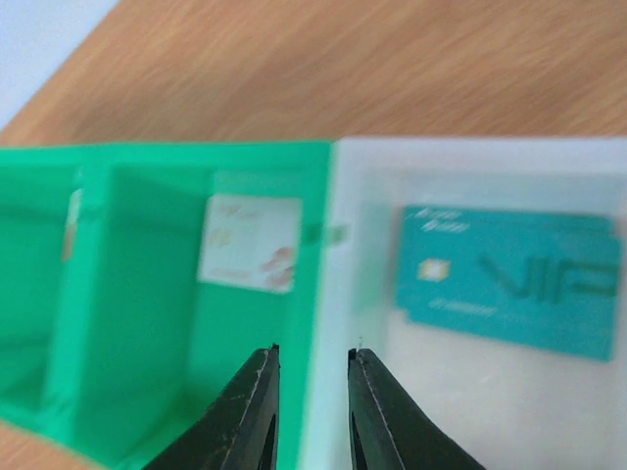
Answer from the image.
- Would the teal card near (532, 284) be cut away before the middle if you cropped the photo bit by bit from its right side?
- yes
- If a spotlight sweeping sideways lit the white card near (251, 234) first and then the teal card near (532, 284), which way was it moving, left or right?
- right
